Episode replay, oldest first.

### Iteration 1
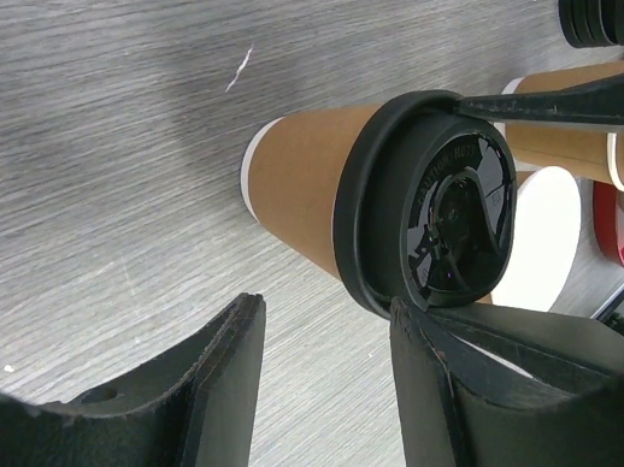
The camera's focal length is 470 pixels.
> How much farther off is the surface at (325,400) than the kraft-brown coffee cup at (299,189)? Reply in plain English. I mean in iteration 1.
By about 5.0 inches.
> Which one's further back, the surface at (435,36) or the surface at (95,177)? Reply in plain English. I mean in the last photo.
The surface at (435,36) lies farther out.

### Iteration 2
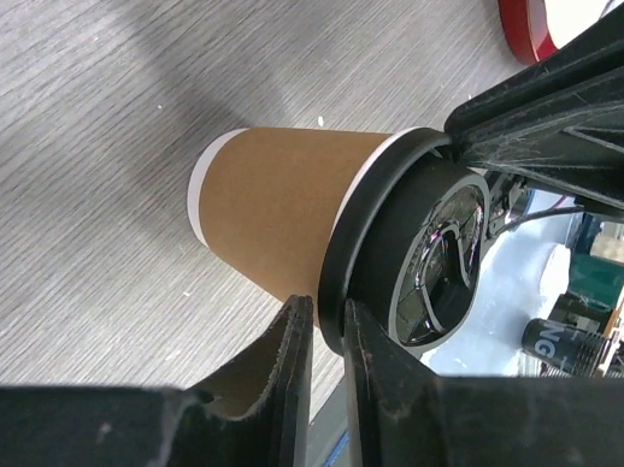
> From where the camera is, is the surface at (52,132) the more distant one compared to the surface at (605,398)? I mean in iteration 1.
yes
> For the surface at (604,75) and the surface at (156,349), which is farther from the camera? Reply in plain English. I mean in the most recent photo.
It would be the surface at (156,349).
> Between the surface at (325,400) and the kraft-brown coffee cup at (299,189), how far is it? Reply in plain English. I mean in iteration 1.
roughly 7.0 inches
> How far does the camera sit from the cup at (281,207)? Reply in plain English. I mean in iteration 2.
5.9 inches, roughly.
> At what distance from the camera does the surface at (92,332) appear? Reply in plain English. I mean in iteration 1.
About 8.1 inches.
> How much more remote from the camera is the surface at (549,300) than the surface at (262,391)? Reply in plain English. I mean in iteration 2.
Something like 31.7 inches.
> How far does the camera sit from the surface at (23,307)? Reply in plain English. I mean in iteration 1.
The surface at (23,307) sits about 7.4 inches away.
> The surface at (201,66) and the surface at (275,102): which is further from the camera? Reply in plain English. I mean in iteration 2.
It's the surface at (275,102).
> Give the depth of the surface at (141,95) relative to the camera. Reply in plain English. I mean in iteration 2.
About 7.0 inches from the camera.
